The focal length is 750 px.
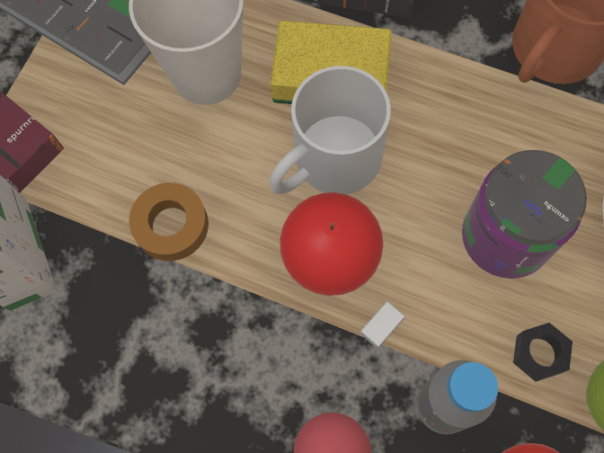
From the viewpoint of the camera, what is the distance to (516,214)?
529 millimetres

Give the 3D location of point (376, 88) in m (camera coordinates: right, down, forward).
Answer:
(0.059, -0.109, 0.589)

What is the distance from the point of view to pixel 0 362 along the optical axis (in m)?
0.605

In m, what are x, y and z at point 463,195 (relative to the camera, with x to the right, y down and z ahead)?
(0.139, -0.027, 0.641)

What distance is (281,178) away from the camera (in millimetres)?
584

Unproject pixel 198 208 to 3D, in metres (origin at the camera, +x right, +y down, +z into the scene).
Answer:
(-0.087, -0.015, 0.623)

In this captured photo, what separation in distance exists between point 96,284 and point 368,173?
0.245m

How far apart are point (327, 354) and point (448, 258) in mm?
130

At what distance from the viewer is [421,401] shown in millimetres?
558

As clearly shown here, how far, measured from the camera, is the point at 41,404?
59.4cm

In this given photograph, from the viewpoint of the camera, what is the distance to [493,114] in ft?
2.182

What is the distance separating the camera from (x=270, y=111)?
2.206ft

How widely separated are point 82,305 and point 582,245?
42.0cm

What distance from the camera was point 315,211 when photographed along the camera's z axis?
0.563 metres

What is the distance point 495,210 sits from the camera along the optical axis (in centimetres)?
53.1
